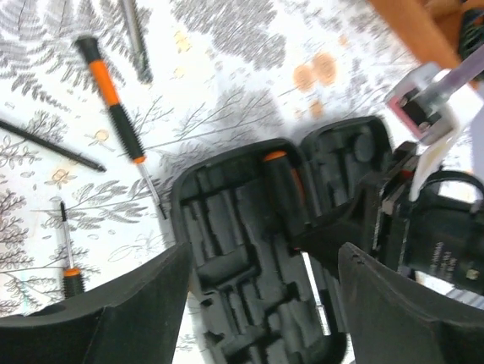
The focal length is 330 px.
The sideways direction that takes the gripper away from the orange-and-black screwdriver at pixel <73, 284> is right.
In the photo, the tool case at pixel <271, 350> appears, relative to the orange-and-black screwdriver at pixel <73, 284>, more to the right.
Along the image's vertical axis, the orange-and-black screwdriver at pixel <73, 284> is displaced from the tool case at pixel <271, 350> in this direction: up.
